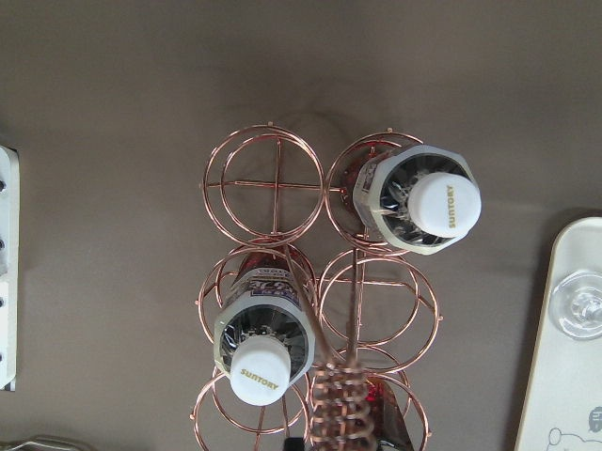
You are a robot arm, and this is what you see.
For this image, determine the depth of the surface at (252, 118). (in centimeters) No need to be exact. 41 cm
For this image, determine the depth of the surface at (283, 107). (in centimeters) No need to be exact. 41 cm
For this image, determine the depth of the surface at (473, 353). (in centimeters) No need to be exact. 43 cm
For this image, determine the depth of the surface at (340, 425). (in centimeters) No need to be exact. 19 cm
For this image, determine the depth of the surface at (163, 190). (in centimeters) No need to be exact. 43 cm
